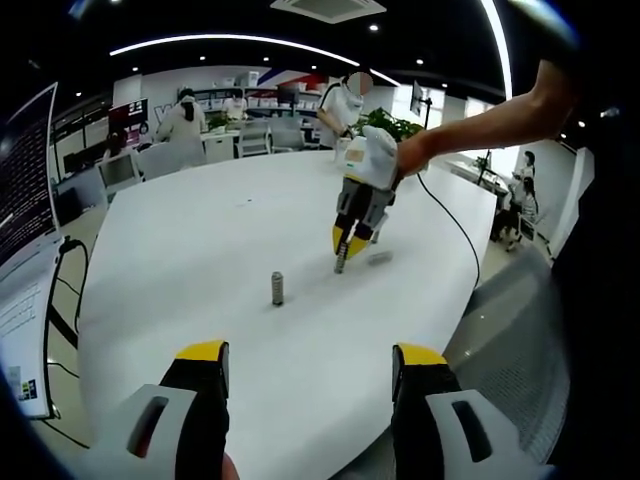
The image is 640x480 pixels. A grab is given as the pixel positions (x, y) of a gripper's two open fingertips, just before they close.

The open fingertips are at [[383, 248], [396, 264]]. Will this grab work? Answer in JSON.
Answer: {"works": true}

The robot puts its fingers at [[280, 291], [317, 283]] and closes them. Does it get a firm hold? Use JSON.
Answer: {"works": false, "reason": "finger_hits_object"}

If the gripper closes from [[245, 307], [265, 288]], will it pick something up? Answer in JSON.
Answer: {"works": false, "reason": "finger_hits_object"}

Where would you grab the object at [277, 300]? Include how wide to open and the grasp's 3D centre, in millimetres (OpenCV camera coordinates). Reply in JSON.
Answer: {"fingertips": [[268, 300], [287, 282]], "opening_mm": 42, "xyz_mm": [-50, 57, 284]}

